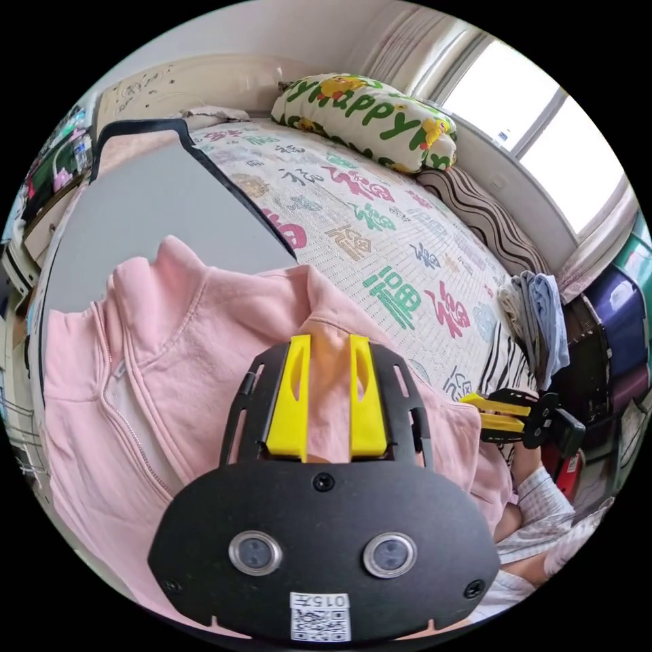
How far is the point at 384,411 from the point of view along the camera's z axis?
2.87 inches

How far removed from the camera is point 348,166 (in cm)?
54.8

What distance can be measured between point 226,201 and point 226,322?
0.266 meters

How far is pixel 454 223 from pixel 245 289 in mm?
918

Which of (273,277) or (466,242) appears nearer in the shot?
(273,277)

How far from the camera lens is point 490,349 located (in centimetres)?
34.2

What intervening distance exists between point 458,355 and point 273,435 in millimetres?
345

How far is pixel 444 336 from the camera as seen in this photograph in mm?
304

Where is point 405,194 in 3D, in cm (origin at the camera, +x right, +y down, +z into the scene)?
(29.0, -52.2, 58.2)

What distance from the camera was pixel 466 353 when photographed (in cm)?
30.9

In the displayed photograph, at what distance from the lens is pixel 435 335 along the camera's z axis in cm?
29.6

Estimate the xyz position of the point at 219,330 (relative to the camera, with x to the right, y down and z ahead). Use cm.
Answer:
(-10.6, -0.2, 16.8)

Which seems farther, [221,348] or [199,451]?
[221,348]

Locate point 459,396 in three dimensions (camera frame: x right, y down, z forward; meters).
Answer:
(0.216, 0.106, 0.264)

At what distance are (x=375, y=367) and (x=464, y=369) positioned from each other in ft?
0.977

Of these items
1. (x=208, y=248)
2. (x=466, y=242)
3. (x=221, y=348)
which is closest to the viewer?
(x=221, y=348)

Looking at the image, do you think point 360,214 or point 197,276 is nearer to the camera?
point 197,276

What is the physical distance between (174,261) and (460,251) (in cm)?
72.0

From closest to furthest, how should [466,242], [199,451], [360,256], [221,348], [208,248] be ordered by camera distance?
[199,451], [221,348], [208,248], [360,256], [466,242]

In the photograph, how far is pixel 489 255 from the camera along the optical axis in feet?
2.212

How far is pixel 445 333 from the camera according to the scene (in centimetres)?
30.8

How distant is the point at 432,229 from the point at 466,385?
18.91 inches

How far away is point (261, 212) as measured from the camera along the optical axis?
28.9 centimetres
